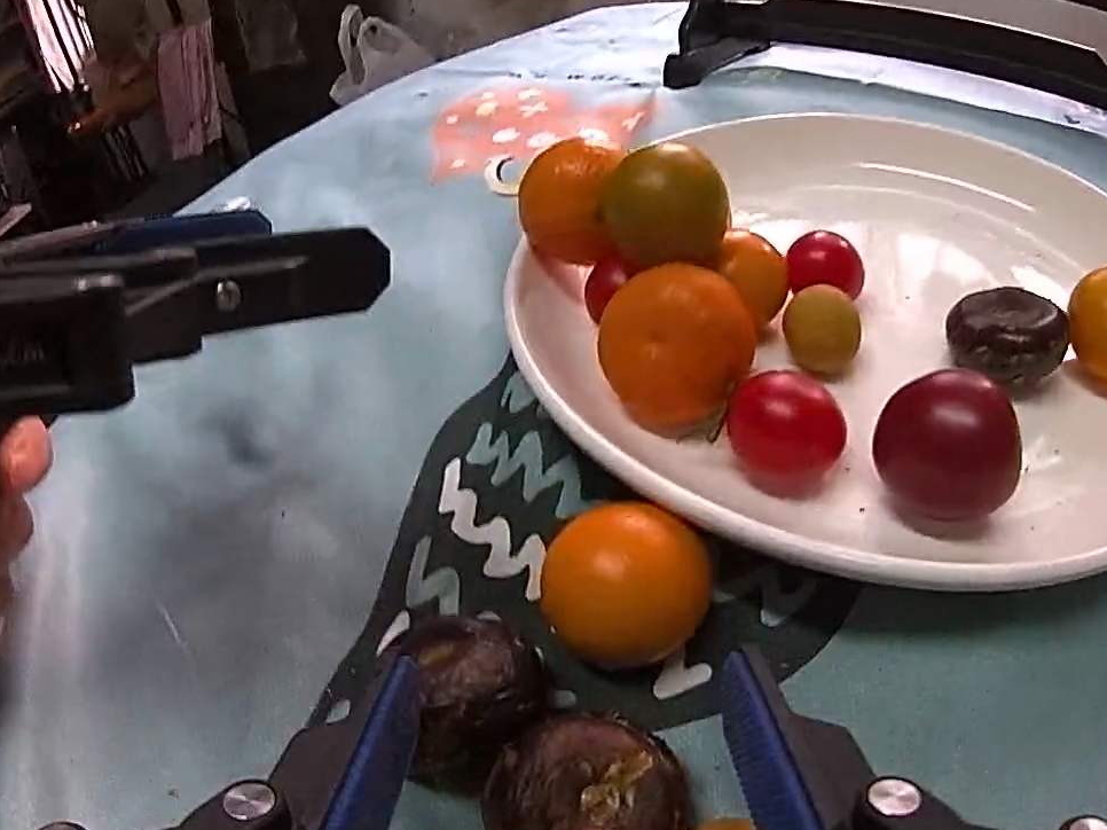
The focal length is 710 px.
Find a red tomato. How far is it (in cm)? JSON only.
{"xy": [943, 443], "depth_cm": 14.9}
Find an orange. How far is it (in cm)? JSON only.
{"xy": [626, 577], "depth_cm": 14.9}
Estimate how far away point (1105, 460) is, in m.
0.168
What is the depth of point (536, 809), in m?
0.124
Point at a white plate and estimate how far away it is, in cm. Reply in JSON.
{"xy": [943, 214], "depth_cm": 26.3}
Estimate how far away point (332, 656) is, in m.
0.180
